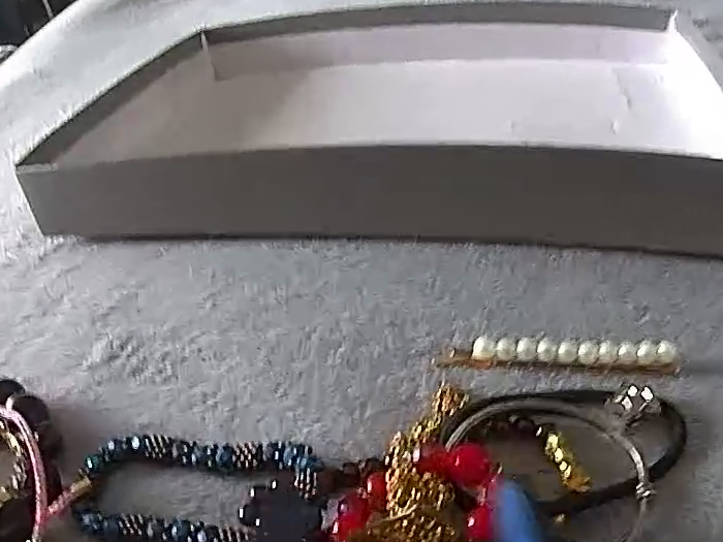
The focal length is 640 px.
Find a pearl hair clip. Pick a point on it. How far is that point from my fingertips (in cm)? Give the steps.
Where the fingertips would meet: at (402, 518), depth ≈ 12.9 cm
Pearl hair clip: at (534, 351), depth ≈ 16.8 cm
Forward = object depth - fingertip depth = 16.8 - 12.9 = 3.9 cm
Right of the fingertips ≈ 3.6 cm
Down from the fingertips ≈ -3.4 cm
Total distance = sqrt(forward^2 + right^2 + down^2) = sqrt(3.9^2 + 3.6^2 + (-3.4)^2) = 6.3 cm
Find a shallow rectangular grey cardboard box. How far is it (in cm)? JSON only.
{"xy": [470, 123], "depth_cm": 27.8}
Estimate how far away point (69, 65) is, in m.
0.47
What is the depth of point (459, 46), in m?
0.34
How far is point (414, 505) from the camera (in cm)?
13.1
